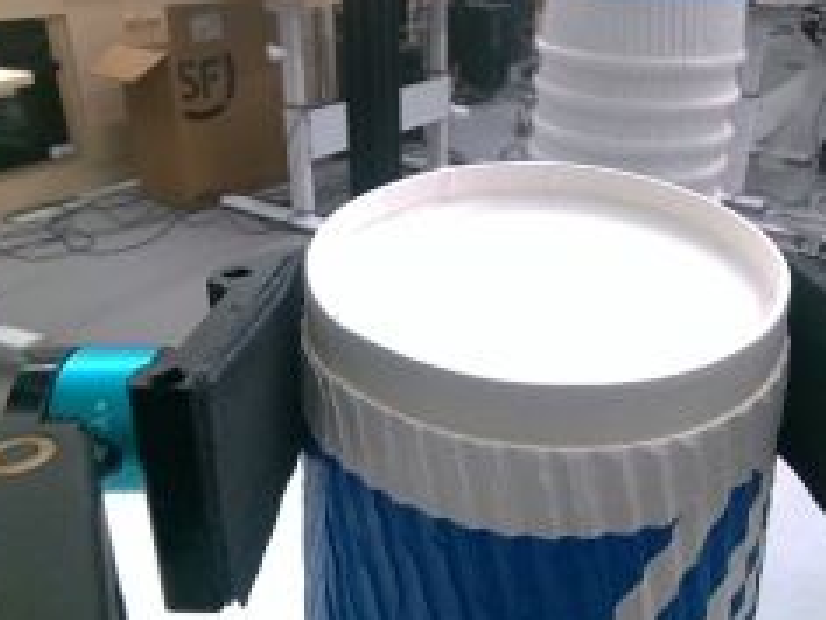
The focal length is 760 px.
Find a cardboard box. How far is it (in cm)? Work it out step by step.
Location: (204, 89)
Endpoints: (181, 4), (201, 203)
Size in pixels = sqrt((201 - 181)^2 + (203 - 4)^2) = 200 px
Actual size ≈ 62.5 cm
Depth = focal length * actual size / size in pixels = 760 * 62.5 / 200 = 237.5 cm
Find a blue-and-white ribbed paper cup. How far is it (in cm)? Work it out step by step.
Location: (547, 306)
Endpoints: (313, 439), (775, 439)
Size in pixels = 775 - 313 = 462 px
Actual size ≈ 5.1 cm
Depth = focal length * actual size / size in pixels = 760 * 5.1 / 462 = 8.4 cm
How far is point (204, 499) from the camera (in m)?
0.072
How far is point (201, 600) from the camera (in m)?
0.075
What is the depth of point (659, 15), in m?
0.249
